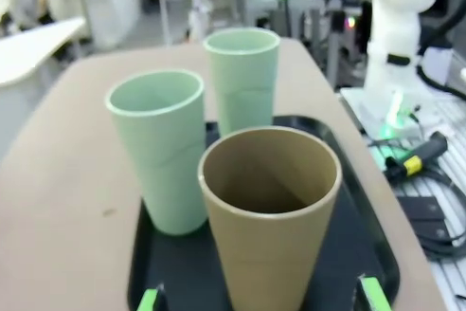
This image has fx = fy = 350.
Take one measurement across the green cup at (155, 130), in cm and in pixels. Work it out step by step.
True size ≈ 17.0 cm
Edge pixels: (153, 71), (160, 231)
Size in the image = √((160 − 153)² + (231 − 71)²) = 160 px
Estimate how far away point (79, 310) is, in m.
0.308
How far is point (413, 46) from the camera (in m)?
0.651
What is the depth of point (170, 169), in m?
0.306
